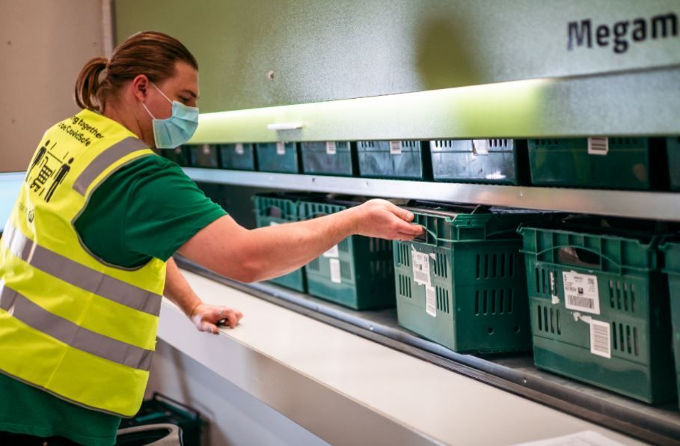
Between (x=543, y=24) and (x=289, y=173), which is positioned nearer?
(x=543, y=24)

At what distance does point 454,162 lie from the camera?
203cm

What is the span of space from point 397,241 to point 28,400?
3.74 ft

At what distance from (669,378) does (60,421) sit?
4.85 feet

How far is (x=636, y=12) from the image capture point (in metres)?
1.30

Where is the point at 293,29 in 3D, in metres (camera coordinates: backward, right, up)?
(-2.42, -0.16, 0.65)

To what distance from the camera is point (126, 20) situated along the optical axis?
12.1 ft

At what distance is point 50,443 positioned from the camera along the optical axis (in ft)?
6.09

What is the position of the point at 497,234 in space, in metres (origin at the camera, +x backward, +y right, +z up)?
(-2.02, 0.44, -0.03)

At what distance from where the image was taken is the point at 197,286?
321cm

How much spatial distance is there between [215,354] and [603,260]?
1349 mm

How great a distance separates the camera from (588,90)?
1.45 m

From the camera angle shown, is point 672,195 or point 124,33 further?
point 124,33

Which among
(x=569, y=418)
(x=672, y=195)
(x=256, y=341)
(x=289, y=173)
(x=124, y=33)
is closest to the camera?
(x=672, y=195)

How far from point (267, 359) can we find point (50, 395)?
1.96 feet

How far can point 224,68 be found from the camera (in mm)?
2871

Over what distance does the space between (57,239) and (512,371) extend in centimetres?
120

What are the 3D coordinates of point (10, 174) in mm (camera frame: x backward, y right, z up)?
(-3697, -1685, 246)

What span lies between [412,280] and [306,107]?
0.71 meters

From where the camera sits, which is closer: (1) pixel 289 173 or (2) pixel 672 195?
(2) pixel 672 195

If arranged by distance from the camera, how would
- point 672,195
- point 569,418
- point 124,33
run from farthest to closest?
point 124,33, point 569,418, point 672,195

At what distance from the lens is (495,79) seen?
5.28 ft

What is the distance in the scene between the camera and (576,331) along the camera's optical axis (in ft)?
5.68
